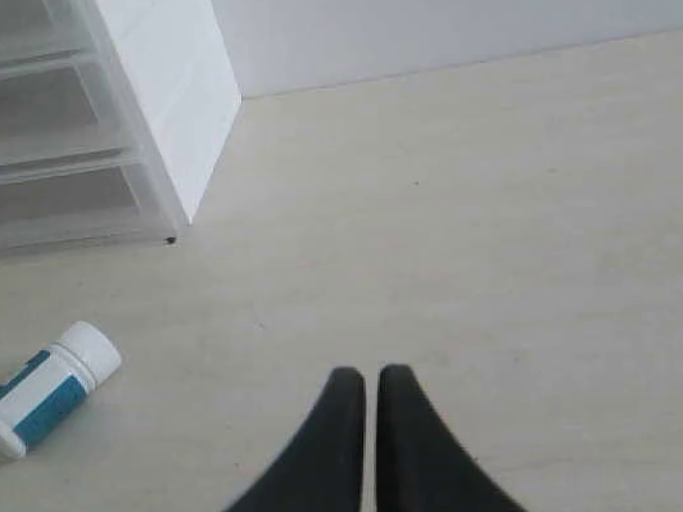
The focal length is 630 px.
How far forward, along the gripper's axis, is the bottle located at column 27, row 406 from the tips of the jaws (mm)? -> Around 178 mm forward.
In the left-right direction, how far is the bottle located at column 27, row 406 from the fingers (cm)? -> I'd say 17.6 cm to the left.
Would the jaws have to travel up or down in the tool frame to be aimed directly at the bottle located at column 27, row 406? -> It's down in the gripper's frame.
